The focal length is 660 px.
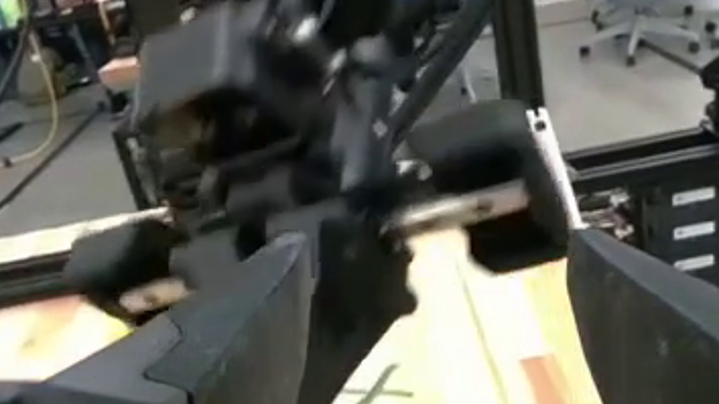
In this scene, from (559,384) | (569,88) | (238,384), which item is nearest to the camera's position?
(238,384)

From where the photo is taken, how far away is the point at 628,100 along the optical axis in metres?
3.06

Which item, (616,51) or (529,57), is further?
(616,51)

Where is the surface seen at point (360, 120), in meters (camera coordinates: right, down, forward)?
(0.001, -0.031, 0.250)

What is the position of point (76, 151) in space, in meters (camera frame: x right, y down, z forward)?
(-1.596, -0.291, 3.750)

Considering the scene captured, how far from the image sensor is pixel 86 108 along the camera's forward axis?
4.27m

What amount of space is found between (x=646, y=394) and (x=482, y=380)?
0.43m

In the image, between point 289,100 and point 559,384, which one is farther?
point 559,384

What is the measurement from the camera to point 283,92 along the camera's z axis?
22.0 cm

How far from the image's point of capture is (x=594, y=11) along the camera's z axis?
4130mm

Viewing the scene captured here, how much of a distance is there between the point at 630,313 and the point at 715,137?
73.0 centimetres

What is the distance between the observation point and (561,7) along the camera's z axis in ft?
13.50

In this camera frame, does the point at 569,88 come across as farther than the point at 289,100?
Yes

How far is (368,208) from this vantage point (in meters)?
0.23

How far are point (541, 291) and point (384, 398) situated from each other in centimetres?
17.1

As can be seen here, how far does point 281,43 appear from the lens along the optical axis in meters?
0.22

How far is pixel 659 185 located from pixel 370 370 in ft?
1.27

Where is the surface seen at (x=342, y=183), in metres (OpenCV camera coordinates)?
(-0.006, -0.007, 0.232)

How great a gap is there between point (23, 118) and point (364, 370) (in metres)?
4.33

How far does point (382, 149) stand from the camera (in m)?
0.25

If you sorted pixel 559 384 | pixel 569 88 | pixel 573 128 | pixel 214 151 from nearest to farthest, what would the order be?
pixel 214 151, pixel 559 384, pixel 573 128, pixel 569 88

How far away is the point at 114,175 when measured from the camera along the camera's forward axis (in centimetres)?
330.4

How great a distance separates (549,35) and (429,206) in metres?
4.36
